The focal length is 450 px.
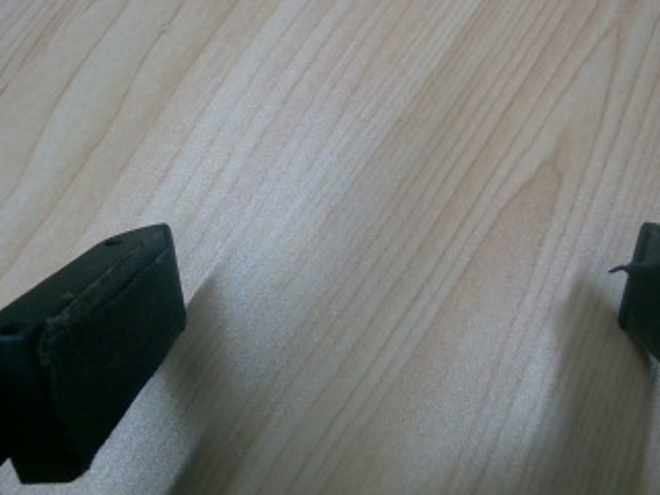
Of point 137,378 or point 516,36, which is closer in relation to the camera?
point 137,378

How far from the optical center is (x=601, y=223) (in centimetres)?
10.3

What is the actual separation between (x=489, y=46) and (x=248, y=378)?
0.109 m

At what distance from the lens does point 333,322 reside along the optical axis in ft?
0.326

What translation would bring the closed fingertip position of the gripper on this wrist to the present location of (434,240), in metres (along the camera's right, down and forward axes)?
(0.005, -0.004, -0.006)

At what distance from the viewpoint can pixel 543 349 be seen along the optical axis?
0.093 metres

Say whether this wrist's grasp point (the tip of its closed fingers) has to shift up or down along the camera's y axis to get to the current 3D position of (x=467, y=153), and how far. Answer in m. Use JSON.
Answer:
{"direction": "up", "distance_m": 0.026}

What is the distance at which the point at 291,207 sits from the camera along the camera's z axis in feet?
0.361

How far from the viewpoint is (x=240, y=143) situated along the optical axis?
118mm

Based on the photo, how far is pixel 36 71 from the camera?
0.429ft

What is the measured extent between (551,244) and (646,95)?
5.4cm

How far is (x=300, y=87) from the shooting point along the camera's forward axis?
0.123 metres

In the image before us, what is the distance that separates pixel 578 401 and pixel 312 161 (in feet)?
0.268

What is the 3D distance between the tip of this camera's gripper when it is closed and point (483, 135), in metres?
0.037

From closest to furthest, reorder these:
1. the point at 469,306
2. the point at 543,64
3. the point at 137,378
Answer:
the point at 137,378
the point at 469,306
the point at 543,64

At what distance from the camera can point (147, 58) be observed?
0.130m

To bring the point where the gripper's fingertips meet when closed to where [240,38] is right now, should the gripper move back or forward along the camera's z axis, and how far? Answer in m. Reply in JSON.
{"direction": "forward", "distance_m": 0.020}

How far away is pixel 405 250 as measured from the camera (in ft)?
0.341

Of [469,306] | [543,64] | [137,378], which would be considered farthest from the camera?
[543,64]

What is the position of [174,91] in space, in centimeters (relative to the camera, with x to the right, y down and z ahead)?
(-4.2, -4.2, 12.5)

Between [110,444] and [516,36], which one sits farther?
[516,36]

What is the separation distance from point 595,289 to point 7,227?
0.139 m

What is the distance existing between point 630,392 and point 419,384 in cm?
4.5

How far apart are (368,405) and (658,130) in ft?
0.337

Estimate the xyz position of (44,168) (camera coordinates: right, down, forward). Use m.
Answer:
(-0.072, -0.020, 0.119)

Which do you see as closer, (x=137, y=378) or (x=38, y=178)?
(x=137, y=378)

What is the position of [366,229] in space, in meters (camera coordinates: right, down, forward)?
(0.009, -0.004, 0.107)
